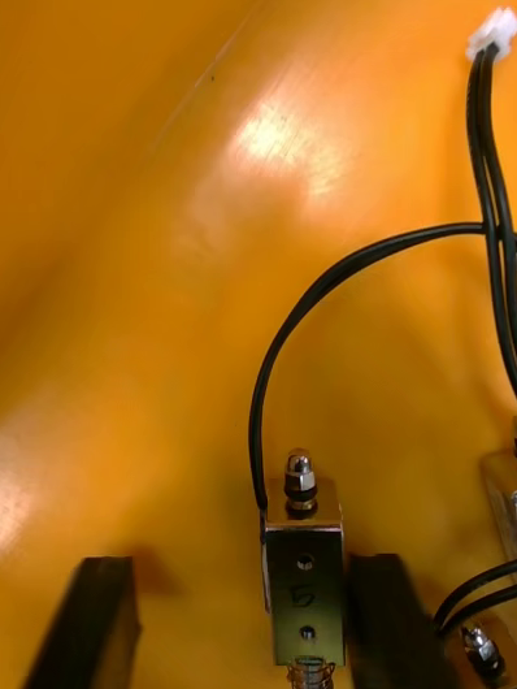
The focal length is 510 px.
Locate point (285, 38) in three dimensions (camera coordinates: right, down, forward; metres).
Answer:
(0.005, -0.053, 0.086)

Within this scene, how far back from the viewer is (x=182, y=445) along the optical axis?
103 mm

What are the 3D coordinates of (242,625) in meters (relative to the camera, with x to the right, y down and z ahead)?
(-0.004, 0.061, 0.111)

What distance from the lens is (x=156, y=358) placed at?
0.324ft

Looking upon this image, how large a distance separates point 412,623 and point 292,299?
0.189 ft

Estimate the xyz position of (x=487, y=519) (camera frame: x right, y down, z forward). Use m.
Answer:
(0.046, 0.035, 0.104)

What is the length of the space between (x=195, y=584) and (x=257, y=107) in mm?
96

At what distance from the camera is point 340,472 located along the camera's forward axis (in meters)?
0.103

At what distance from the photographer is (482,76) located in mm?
78

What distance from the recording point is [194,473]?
4.09 inches

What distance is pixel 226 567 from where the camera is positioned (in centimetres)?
10.8

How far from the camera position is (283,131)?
8.9cm

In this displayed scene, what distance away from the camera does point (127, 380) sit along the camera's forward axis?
100 mm

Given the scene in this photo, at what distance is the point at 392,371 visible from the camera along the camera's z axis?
98mm

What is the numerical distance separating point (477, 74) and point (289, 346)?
0.055 meters

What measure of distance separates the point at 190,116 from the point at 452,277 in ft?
0.183

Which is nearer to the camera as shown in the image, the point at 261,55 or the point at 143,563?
the point at 261,55

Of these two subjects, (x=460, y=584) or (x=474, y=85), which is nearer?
(x=474, y=85)

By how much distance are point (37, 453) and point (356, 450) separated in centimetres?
6.5

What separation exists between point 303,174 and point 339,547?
6.5 centimetres
